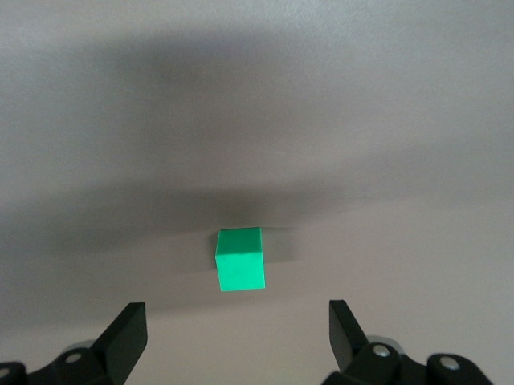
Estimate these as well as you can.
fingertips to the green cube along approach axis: 6.9 cm
